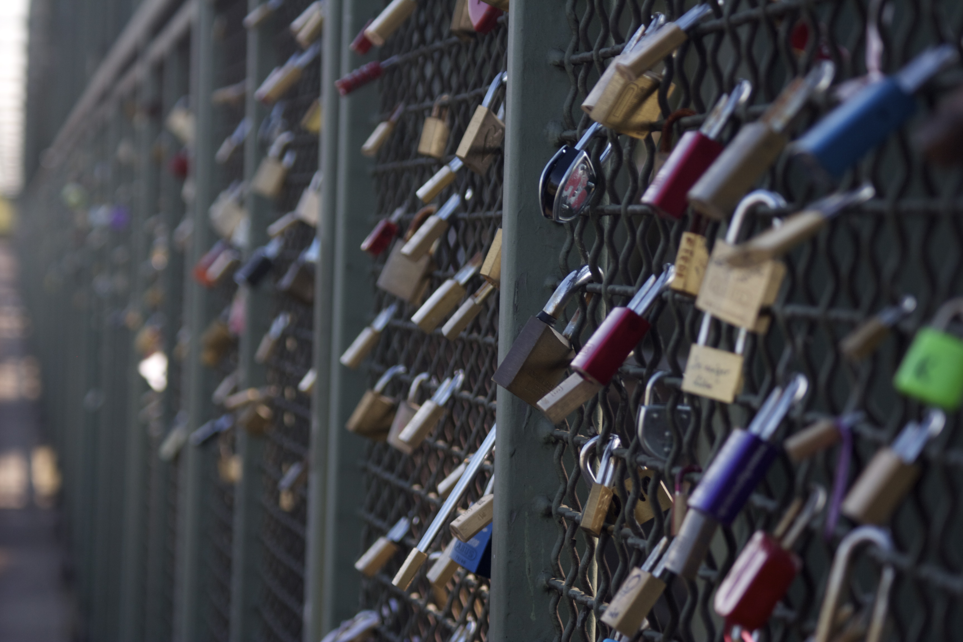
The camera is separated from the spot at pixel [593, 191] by 72 cm.
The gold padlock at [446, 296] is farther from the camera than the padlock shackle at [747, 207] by 25 cm.
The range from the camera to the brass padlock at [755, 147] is 56 cm.
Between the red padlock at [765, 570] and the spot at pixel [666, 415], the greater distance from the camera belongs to the spot at pixel [666, 415].
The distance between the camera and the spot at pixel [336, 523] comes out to 107 cm.
